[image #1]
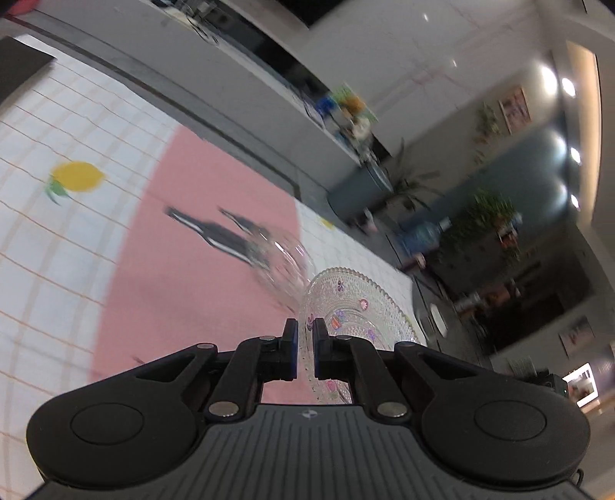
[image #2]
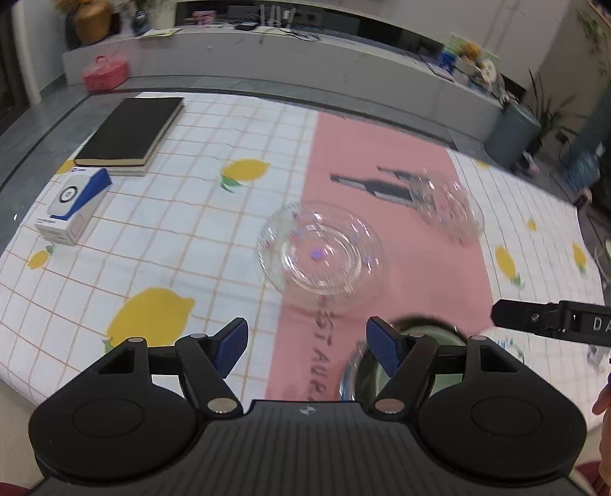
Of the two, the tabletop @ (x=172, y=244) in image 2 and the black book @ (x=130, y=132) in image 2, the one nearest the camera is the tabletop.
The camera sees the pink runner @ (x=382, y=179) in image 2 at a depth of 1.4ft.
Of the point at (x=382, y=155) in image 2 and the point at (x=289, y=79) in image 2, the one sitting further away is the point at (x=289, y=79) in image 2.
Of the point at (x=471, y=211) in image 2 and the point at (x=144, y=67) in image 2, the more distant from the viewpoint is the point at (x=144, y=67) in image 2.
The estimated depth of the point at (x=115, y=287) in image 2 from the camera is 0.9ft.
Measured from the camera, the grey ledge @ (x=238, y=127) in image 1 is 4.9ft away.
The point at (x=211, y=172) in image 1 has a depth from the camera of 1.4ft.
